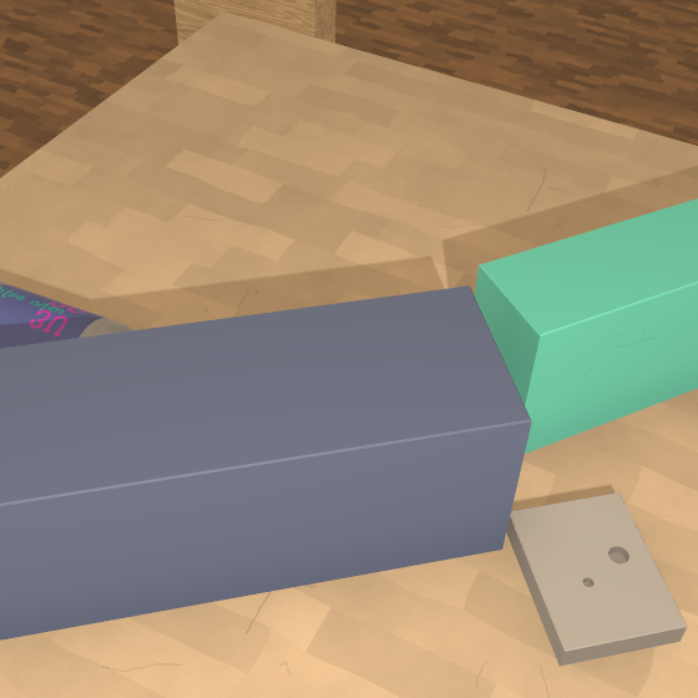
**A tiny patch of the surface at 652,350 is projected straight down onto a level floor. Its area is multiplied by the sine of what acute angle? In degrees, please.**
0

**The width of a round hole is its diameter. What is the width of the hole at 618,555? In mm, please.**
10

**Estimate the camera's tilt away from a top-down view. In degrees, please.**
45

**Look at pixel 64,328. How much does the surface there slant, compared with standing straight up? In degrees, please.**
80

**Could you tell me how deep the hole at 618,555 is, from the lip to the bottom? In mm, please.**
6

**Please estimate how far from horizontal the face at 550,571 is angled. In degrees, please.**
0

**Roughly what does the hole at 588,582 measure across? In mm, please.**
5

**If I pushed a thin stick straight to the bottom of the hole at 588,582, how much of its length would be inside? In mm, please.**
4

